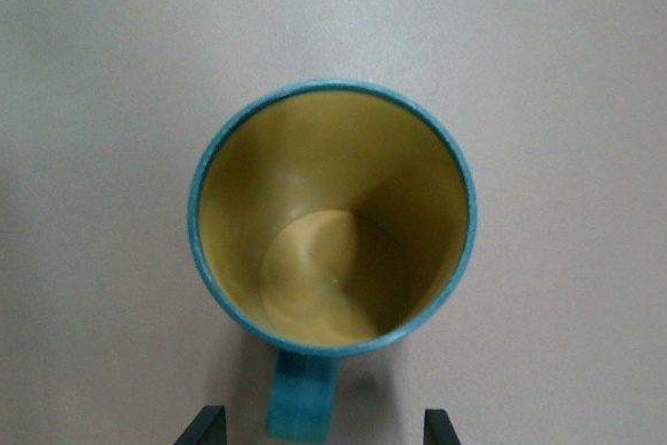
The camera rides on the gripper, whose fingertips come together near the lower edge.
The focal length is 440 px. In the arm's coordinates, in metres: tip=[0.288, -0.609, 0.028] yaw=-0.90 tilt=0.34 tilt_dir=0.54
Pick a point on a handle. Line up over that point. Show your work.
Handle: pixel (304, 382)
Going straight down, the gripper lands at: (326, 432)
Offset right in the picture ≈ -0.004 m
Offset up in the picture ≈ 0.021 m
Picture right, in the arm's axes = (cos(yaw), sin(yaw)) = (cos(-0.90), sin(-0.90)) = (0.622, -0.783)
Picture up, in the arm's axes = (-sin(yaw), cos(yaw)) = (0.783, 0.622)
Move = offset right × picture right + offset up × picture up = -0.004 × (0.622, -0.783) + 0.021 × (0.783, 0.622) = (0.014, 0.016) m
New position = tip + move = (0.288, -0.609) + (0.014, 0.016) = (0.302, -0.593) m
Length of the move = √(0.014² + 0.016²) = 0.021 m
Lined up before the move (within 0.02 m)? 0.021 ≥ 0.02, so no
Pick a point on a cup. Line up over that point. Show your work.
Cup: pixel (332, 217)
Going straight down, the gripper lands at: (326, 432)
Offset right in the picture ≈ 0.003 m
Offset up in the picture ≈ 0.102 m
Picture right, in the arm's axes = (cos(yaw), sin(yaw)) = (cos(-0.90), sin(-0.90)) = (0.622, -0.783)
Picture up, in the arm's axes = (-sin(yaw), cos(yaw)) = (0.783, 0.622)
Move = offset right × picture right + offset up × picture up = 0.003 × (0.622, -0.783) + 0.102 × (0.783, 0.622) = (0.082, 0.061) m
New position = tip + move = (0.288, -0.609) + (0.082, 0.061) = (0.370, -0.548) m
Length of the move = √(0.082² + 0.061²) = 0.102 m
Lined up before the move (within 0.02 m)? 0.102 ≥ 0.02, so no
